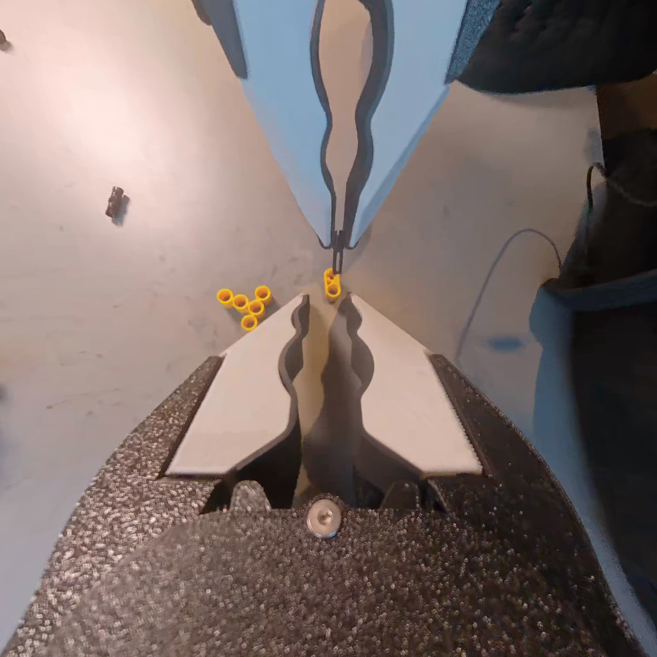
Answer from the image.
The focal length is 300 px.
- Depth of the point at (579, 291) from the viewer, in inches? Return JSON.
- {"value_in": 5.6}
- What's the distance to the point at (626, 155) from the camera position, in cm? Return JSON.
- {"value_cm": 19.1}
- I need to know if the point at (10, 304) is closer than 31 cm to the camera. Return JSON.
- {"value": true}
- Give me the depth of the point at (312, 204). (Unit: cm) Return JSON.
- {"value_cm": 11.5}
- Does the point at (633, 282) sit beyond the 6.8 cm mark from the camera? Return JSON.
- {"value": true}
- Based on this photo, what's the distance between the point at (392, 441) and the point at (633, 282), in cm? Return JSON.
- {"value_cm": 12.9}
